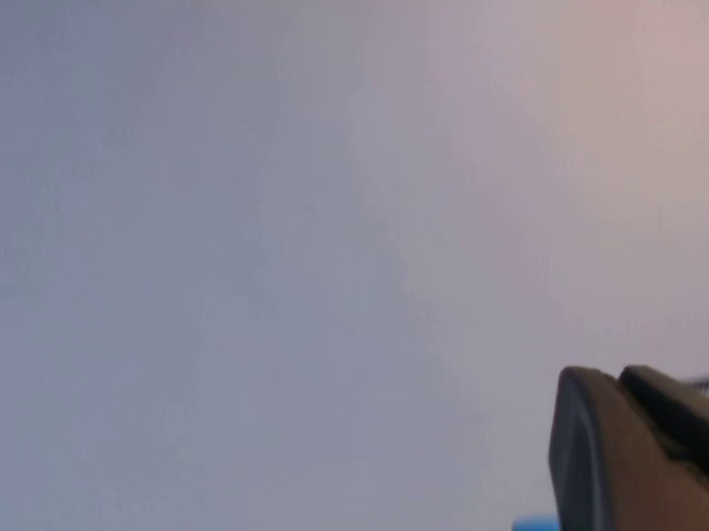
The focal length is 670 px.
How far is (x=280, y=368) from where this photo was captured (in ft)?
2.460

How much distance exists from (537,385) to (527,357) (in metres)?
0.035

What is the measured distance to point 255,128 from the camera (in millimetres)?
747

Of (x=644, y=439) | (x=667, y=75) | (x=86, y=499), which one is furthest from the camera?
(x=667, y=75)

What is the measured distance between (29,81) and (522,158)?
0.554 m

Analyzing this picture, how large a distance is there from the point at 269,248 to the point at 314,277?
0.196 ft

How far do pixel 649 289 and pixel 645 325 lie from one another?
0.045 m

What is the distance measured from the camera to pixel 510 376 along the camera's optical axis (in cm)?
78.7

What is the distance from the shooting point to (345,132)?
2.495 ft

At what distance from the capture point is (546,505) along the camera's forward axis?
78.0cm

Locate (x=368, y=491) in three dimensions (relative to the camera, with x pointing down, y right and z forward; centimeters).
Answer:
(24.4, 2.1, 75.2)

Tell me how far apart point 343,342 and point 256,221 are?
0.169 metres

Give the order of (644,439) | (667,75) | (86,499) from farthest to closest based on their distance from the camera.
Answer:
(667,75) → (86,499) → (644,439)

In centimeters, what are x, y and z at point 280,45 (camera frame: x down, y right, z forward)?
(-25.3, -7.6, 74.3)

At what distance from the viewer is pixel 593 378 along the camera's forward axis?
10.7cm

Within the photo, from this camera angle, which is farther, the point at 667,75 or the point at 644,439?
the point at 667,75

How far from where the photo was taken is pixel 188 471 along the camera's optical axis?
730 millimetres

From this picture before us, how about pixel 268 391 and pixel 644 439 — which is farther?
pixel 268 391

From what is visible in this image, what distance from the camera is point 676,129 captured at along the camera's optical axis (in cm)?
82.1

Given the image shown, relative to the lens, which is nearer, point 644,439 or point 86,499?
point 644,439

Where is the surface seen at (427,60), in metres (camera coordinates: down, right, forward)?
(-0.246, 0.088, 0.768)

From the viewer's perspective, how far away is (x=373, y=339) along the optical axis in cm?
76.6

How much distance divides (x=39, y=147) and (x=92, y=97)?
79 millimetres
